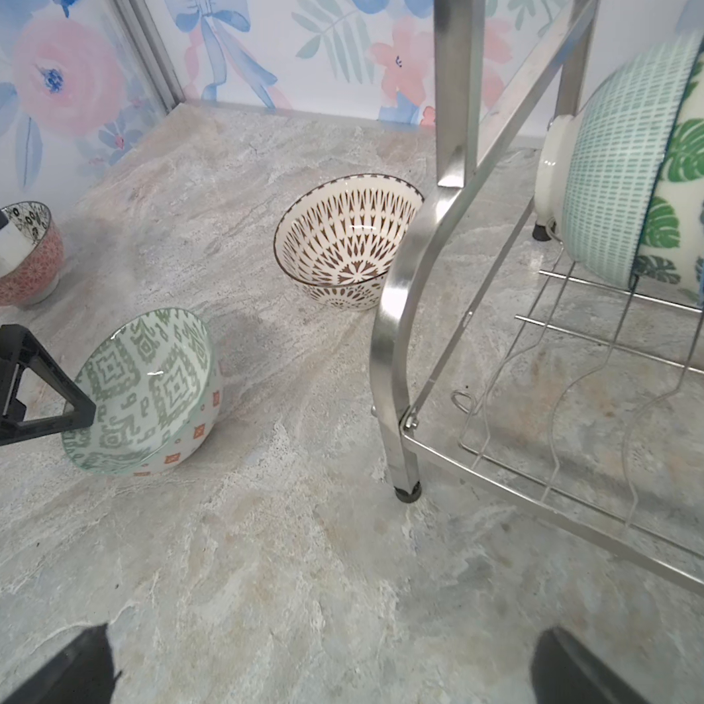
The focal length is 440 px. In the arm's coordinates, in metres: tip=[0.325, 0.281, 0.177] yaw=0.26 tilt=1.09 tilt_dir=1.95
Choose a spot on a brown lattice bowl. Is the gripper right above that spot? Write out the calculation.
Brown lattice bowl: at (350, 236)
Going straight down, the gripper lands at: (391, 696)
Offset right in the image ≈ -0.004 m
Offset up in the image ≈ 0.305 m
Image right, in the arm's axes = (cos(yaw), sin(yaw)) = (cos(0.26), sin(0.26)) = (0.966, 0.257)
Image up, in the arm's axes = (-sin(yaw), cos(yaw)) = (-0.257, 0.966)
Move = offset right × image right + offset up × image up = -0.004 × (0.966, 0.257) + 0.305 × (-0.257, 0.966) = (-0.082, 0.294) m
Goal = tip + move = (0.325, 0.281) + (-0.082, 0.294) = (0.243, 0.575) m
Distance to move = √((-0.082)² + 0.294²) = 0.305 m
Lined up (within 0.02 m)? 0.305 ≥ 0.02, so no
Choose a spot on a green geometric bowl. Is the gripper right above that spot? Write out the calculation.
Green geometric bowl: at (144, 392)
Going straight down, the gripper lands at: (391, 696)
Offset right in the image ≈ -0.171 m
Offset up in the image ≈ 0.189 m
Image right, in the arm's axes = (cos(yaw), sin(yaw)) = (cos(0.26), sin(0.26)) = (0.966, 0.257)
Image up, in the arm's axes = (-sin(yaw), cos(yaw)) = (-0.257, 0.966)
Move = offset right × image right + offset up × image up = -0.171 × (0.966, 0.257) + 0.189 × (-0.257, 0.966) = (-0.214, 0.139) m
Goal = tip + move = (0.325, 0.281) + (-0.214, 0.139) = (0.111, 0.420) m
Distance to move = √((-0.214)² + 0.139²) = 0.255 m
Lined up (within 0.02 m)? 0.255 ≥ 0.02, so no
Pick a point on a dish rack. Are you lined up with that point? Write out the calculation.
Dish rack: at (399, 276)
Going straight down, the gripper lands at: (391, 696)
Offset right in the image ≈ 0.028 m
Offset up in the image ≈ 0.121 m
Image right, in the arm's axes = (cos(yaw), sin(yaw)) = (cos(0.26), sin(0.26)) = (0.966, 0.257)
Image up, in the arm's axes = (-sin(yaw), cos(yaw)) = (-0.257, 0.966)
Move = offset right × image right + offset up × image up = 0.028 × (0.966, 0.257) + 0.121 × (-0.257, 0.966) = (-0.004, 0.124) m
Goal = tip + move = (0.325, 0.281) + (-0.004, 0.124) = (0.321, 0.405) m
Distance to move = √((-0.004)² + 0.124²) = 0.124 m
Lined up (within 0.02 m)? 0.124 ≥ 0.02, so no
